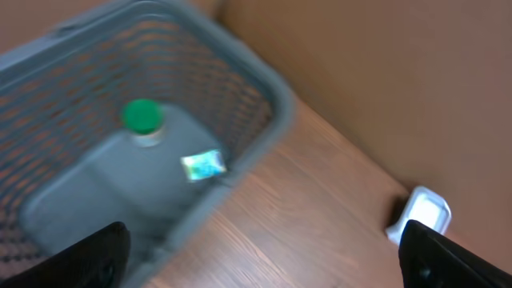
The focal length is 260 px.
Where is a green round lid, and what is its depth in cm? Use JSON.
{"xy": [142, 114], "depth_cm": 46.7}
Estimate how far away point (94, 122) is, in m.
0.458
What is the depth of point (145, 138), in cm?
50.4
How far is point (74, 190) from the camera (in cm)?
47.4
